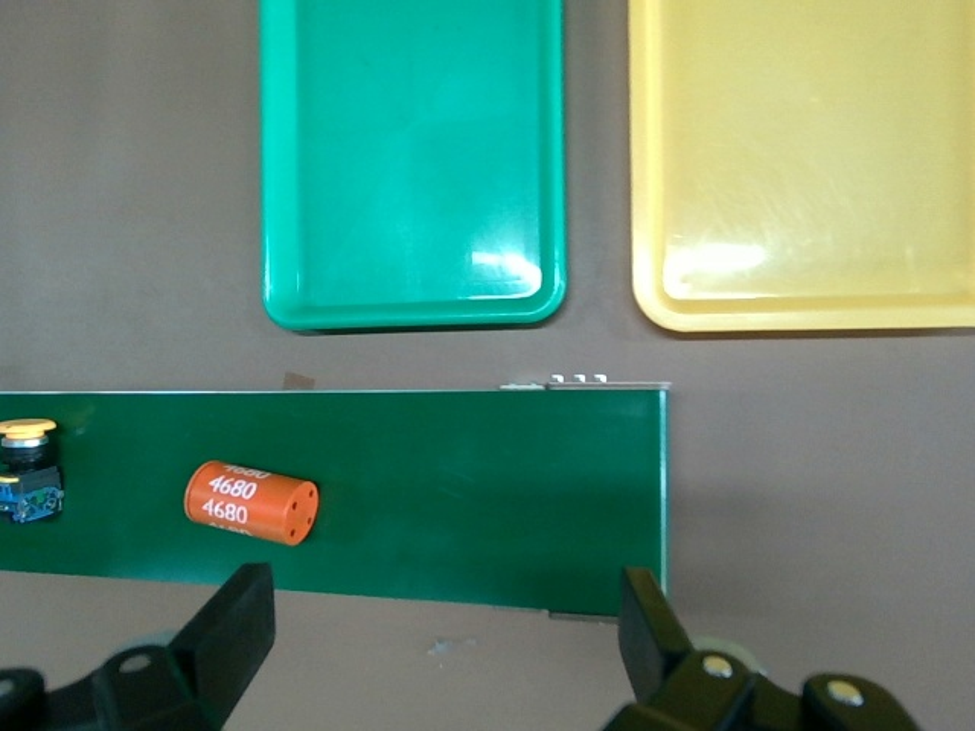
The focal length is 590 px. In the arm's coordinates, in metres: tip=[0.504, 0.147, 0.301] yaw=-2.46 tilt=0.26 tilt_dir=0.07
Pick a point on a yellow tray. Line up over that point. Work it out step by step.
Yellow tray: pixel (803, 128)
Going straight down, the gripper lands at: (548, 467)
Error right in the picture ≈ 0.183 m
Error up in the picture ≈ 0.240 m
Picture right, in the arm's axes = (cos(yaw), sin(yaw)) = (cos(-2.46), sin(-2.46)) = (-0.777, -0.630)
Picture up, in the arm's axes = (-sin(yaw), cos(yaw)) = (0.630, -0.777)
Move = error right × picture right + error up × picture up = 0.183 × (-0.777, -0.630) + 0.240 × (0.630, -0.777) = (0.009, -0.302) m
New position = tip + move = (0.504, 0.147) + (0.009, -0.302) = (0.513, -0.155) m
Distance to move = √(0.009² + (-0.302)²) = 0.302 m
Lined up before the move (within 0.02 m)? 0.302 ≥ 0.02, so no
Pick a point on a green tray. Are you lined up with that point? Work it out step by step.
Green tray: pixel (415, 168)
Going straight down, the gripper lands at: (548, 467)
Error right in the picture ≈ -0.113 m
Error up in the picture ≈ 0.236 m
Picture right, in the arm's axes = (cos(yaw), sin(yaw)) = (cos(-2.46), sin(-2.46)) = (-0.777, -0.630)
Picture up, in the arm's axes = (-sin(yaw), cos(yaw)) = (0.630, -0.777)
Move = error right × picture right + error up × picture up = -0.113 × (-0.777, -0.630) + 0.236 × (0.630, -0.777) = (0.236, -0.112) m
New position = tip + move = (0.504, 0.147) + (0.236, -0.112) = (0.740, 0.035) m
Distance to move = √(0.236² + (-0.112)²) = 0.261 m
Lined up (within 0.02 m)? 0.261 ≥ 0.02, so no
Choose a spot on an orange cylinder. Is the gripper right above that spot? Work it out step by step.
Orange cylinder: pixel (259, 503)
Going straight down, the gripper lands at: (548, 467)
Error right in the picture ≈ -0.198 m
Error up in the picture ≈ -0.025 m
Picture right, in the arm's axes = (cos(yaw), sin(yaw)) = (cos(-2.46), sin(-2.46)) = (-0.777, -0.630)
Picture up, in the arm's axes = (-sin(yaw), cos(yaw)) = (0.630, -0.777)
Move = error right × picture right + error up × picture up = -0.198 × (-0.777, -0.630) + (-0.025) × (0.630, -0.777) = (0.138, 0.144) m
New position = tip + move = (0.504, 0.147) + (0.138, 0.144) = (0.642, 0.291) m
Distance to move = √(0.138² + 0.144²) = 0.199 m
Lined up (within 0.02 m)? 0.199 ≥ 0.02, so no
